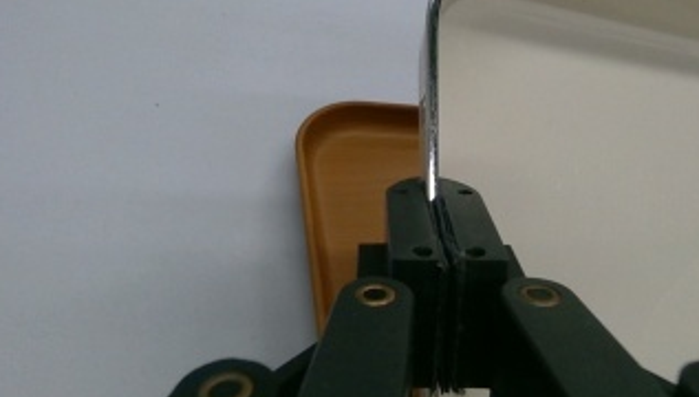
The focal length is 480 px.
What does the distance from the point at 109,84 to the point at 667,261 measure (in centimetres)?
23.5

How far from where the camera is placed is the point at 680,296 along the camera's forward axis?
16.0cm

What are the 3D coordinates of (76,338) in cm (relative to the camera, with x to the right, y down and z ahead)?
(-7.6, 3.9, 13.8)

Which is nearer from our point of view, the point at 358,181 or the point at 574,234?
the point at 574,234

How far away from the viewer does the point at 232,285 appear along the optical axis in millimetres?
159

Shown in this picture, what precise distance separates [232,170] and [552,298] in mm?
146

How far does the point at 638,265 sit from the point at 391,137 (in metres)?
0.115

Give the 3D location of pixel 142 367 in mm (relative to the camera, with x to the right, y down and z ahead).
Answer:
(-57, 46, 136)

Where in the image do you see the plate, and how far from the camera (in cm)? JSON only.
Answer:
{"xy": [618, 170], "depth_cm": 16.7}

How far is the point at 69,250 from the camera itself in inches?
6.15

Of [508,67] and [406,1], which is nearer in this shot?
[508,67]

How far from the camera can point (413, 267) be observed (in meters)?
0.080

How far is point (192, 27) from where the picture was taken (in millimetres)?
259

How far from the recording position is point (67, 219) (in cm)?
16.4

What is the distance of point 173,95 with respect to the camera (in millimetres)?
218

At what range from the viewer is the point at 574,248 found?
0.515 feet
